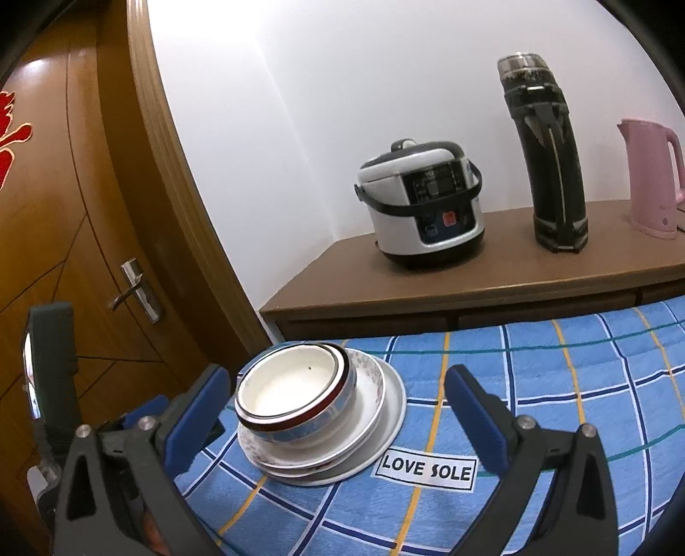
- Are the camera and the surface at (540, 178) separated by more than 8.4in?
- yes
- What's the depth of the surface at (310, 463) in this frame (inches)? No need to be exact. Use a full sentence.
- The distance between the lens and the surface at (310, 463) is 7in.
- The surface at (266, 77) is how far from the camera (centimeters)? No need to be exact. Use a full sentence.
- Relative to the camera, the surface at (266, 77) sits at a depth of 58cm.
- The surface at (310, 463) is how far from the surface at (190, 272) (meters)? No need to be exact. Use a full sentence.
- A straight line from the surface at (190, 272) to the surface at (310, 463) would be 0.40m long.
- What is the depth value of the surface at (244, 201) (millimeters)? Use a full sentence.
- From the lens, the surface at (244, 201) is about 514mm away.
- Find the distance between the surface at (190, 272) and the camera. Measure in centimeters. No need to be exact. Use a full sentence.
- The range from the camera to the surface at (190, 272) is 44cm.
